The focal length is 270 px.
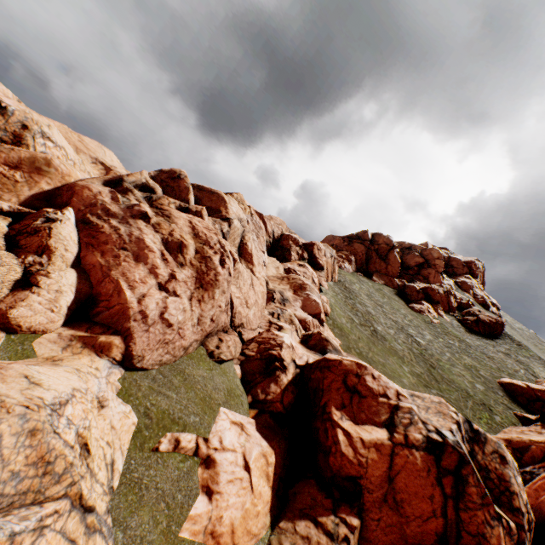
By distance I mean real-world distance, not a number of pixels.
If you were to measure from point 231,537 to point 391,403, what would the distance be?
7753 mm

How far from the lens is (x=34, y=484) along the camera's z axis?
4.55m

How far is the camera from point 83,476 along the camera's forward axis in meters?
5.23

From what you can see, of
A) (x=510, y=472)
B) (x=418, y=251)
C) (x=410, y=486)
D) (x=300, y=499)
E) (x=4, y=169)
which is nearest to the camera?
(x=300, y=499)

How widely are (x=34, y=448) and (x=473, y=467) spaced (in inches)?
555

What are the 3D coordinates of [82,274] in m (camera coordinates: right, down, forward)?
(-6.95, 0.08, 9.95)

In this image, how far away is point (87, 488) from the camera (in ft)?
17.2

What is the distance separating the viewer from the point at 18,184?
10.8 meters

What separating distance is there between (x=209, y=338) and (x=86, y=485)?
7411mm

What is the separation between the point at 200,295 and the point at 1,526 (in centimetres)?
841

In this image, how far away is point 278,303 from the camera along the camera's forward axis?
81.5 feet

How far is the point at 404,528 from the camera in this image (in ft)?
30.6

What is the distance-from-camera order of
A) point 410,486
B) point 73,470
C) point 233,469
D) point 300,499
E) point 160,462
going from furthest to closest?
point 410,486 > point 300,499 > point 233,469 > point 160,462 > point 73,470

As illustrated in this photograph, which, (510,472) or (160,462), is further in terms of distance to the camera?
(510,472)

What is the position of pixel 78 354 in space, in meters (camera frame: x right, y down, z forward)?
(-5.95, 2.53, 8.38)

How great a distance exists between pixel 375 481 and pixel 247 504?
183 inches

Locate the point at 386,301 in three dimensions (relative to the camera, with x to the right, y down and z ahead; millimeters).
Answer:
(20520, 5303, 49188)

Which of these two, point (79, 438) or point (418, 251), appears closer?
point (79, 438)

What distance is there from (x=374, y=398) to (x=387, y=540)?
4423 mm

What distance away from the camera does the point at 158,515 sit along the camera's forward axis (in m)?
6.79

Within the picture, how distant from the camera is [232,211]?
59.3 feet

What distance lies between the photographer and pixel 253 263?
19344 millimetres
